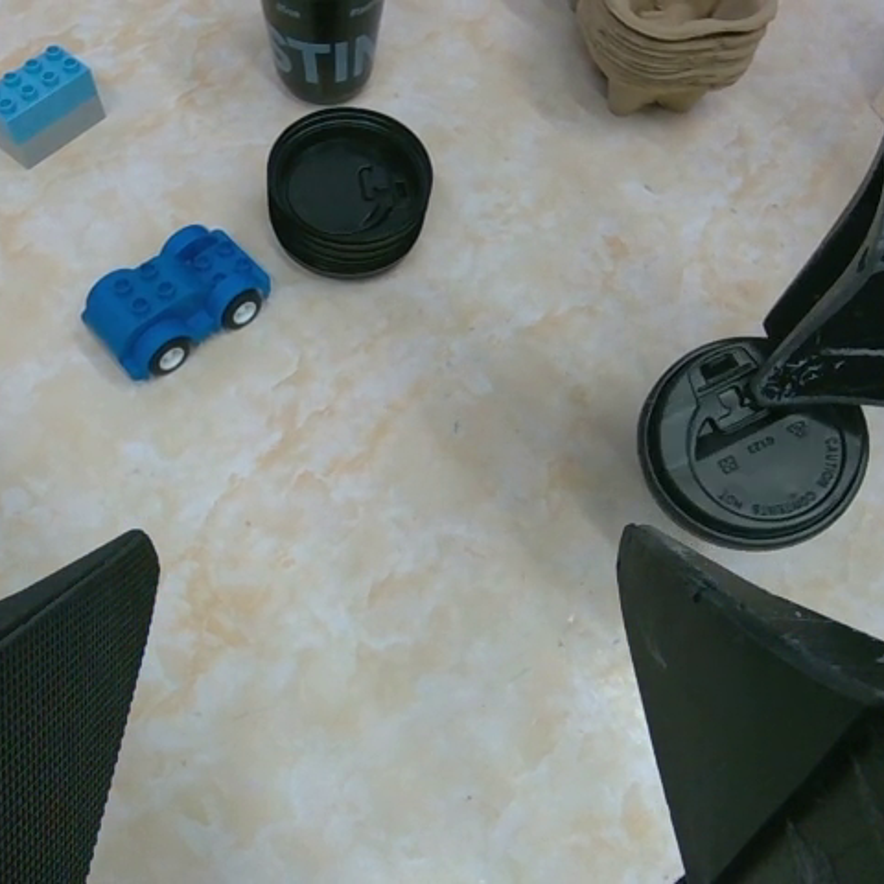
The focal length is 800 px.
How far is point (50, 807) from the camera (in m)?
0.10
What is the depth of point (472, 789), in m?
0.35
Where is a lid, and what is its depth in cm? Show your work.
Location: (756, 470)
Edge pixels: (658, 385), (839, 515)
Size in pixels = √((839 - 658)² + (515 - 385)²) = 223 px
True size ≈ 8.8 cm
Distance = focal length · true size / size in pixels = 800 · 8.8 / 223 = 31.6 cm
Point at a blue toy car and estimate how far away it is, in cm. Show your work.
Location: (159, 304)
Edge pixels: (105, 345), (248, 254)
Size in pixels = √((248 - 105)² + (345 - 254)²) = 169 px
True size ≈ 9.5 cm
Distance = focal length · true size / size in pixels = 800 · 9.5 / 169 = 45.0 cm
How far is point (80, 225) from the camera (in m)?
0.48
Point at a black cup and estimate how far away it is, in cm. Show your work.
Location: (332, 35)
Edge pixels: (273, 52), (372, 52)
Size in pixels = 372 - 273 = 99 px
True size ≈ 6.3 cm
Distance = focal length · true size / size in pixels = 800 · 6.3 / 99 = 50.9 cm
